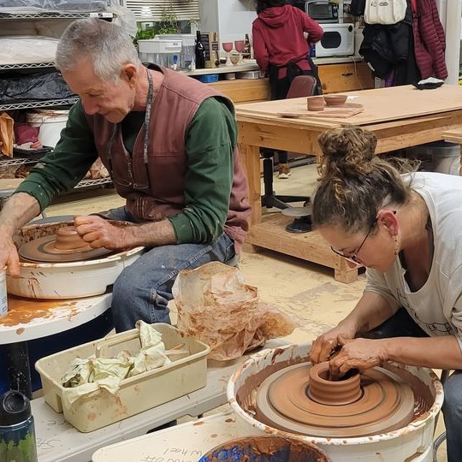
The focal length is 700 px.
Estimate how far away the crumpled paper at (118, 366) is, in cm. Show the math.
Edges: (63, 395), (163, 341)
Actual span: about 27.5 cm
Span in the image = sqrt((163 - 63)^2 + (395 - 341)^2) = 114 px
Depth = focal length * actual span / span in the image = 700 * 27.5 / 114 = 168.9 cm
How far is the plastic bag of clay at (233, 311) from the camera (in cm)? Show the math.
Edges: (181, 272), (261, 346)
Actual span: about 30.8 cm
Span in the image = sqrt((261 - 181)^2 + (346 - 272)^2) = 109 px
Depth = focal length * actual span / span in the image = 700 * 30.8 / 109 = 197.8 cm
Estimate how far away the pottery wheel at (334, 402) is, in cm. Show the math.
Edges: (252, 396), (416, 407)
Actual span: about 35.2 cm
Span in the image = sqrt((416 - 252)^2 + (407 - 396)^2) = 164 px
Depth = focal length * actual span / span in the image = 700 * 35.2 / 164 = 150.2 cm
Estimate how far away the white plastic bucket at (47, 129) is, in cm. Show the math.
Edges: (28, 118), (68, 118)
Actual span: about 30.7 cm
Span in the image = 68 - 28 = 40 px
Depth = focal length * actual span / span in the image = 700 * 30.7 / 40 = 537.2 cm
